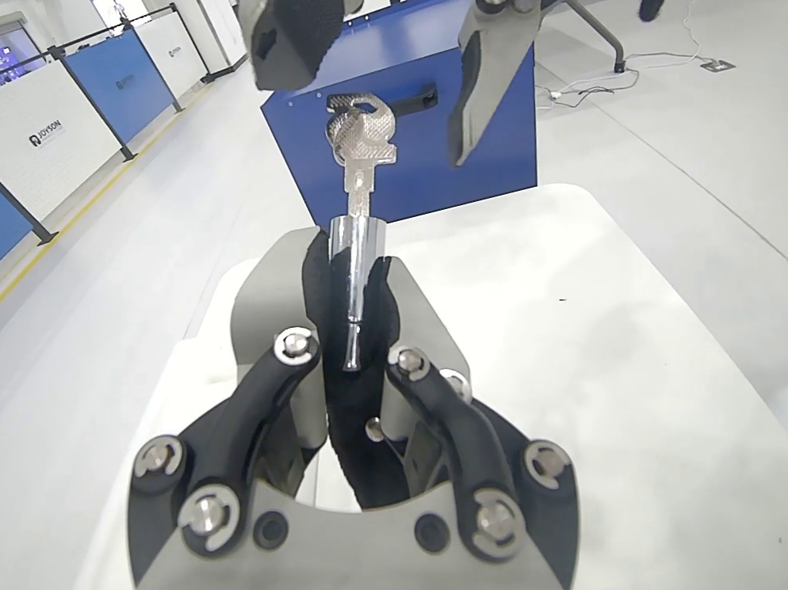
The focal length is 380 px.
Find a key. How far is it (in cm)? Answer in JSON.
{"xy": [360, 137], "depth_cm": 12.8}
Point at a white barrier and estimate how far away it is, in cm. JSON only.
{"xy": [36, 131], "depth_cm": 312.4}
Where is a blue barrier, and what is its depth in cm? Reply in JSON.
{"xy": [116, 74], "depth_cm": 411.7}
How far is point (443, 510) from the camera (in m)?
0.063
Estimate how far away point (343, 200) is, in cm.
69.2
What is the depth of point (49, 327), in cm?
198.3
